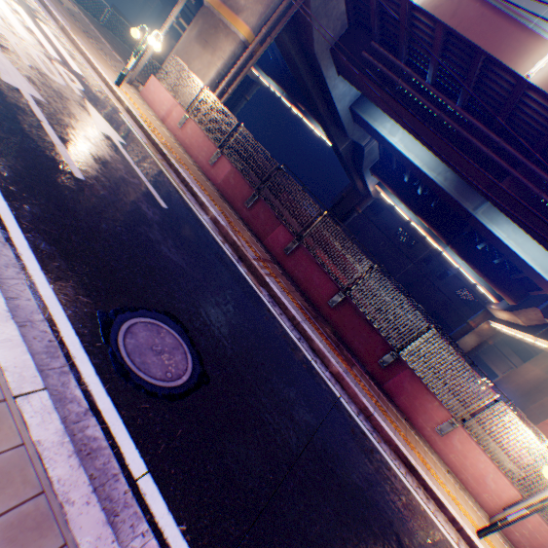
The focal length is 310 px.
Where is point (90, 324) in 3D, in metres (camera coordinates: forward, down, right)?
(3.41, 0.57, -2.05)

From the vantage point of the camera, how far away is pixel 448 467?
835 centimetres

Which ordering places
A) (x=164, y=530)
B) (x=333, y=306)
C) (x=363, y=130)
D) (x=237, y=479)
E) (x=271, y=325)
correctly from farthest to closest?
(x=363, y=130) → (x=333, y=306) → (x=271, y=325) → (x=237, y=479) → (x=164, y=530)

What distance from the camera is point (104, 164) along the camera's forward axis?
21.9 feet

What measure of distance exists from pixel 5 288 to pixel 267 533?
361cm

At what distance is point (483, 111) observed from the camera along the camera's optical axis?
13198 millimetres

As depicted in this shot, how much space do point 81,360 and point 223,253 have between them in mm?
5339

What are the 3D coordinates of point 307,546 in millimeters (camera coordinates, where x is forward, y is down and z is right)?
(3390, 3081, 371)

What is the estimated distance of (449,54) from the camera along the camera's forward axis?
41.0 feet

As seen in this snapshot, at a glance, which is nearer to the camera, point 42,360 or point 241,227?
point 42,360

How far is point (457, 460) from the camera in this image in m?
8.30

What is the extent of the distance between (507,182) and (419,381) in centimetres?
962

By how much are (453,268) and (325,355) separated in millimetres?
47359

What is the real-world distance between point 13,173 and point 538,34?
1439 centimetres

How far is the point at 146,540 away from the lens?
2309 millimetres

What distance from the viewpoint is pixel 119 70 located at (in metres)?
14.1

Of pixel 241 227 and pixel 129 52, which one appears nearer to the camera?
pixel 241 227

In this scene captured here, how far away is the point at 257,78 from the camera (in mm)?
48052

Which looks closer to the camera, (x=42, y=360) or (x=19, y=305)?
(x=42, y=360)

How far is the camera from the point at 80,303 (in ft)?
11.6

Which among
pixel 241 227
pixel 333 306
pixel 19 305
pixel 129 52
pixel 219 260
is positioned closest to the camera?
pixel 19 305

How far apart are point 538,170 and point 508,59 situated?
4.42 meters

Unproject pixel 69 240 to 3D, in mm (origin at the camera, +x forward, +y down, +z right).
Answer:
(4150, -436, -2745)
